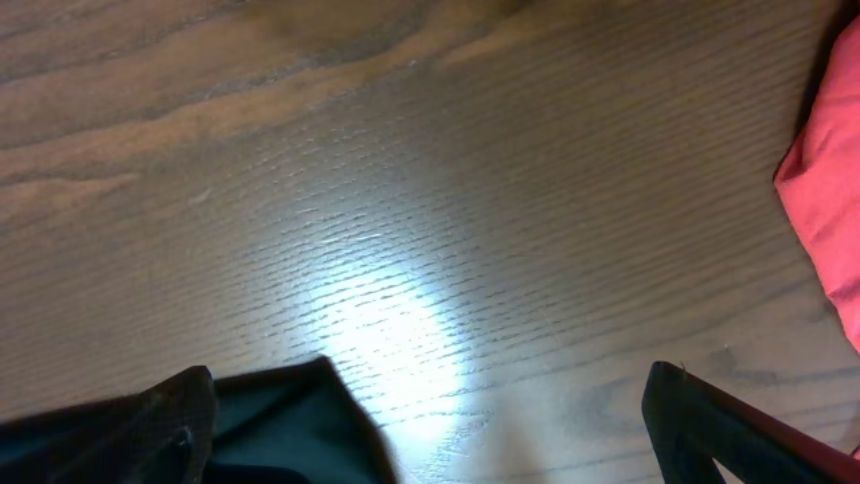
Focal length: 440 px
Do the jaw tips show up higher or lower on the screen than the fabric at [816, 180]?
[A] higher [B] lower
[B]
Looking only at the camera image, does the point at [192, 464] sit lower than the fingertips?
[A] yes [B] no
[A]
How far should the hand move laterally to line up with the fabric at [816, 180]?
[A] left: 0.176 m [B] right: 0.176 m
[B]
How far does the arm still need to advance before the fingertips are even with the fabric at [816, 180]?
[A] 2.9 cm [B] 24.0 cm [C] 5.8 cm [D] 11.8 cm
[D]
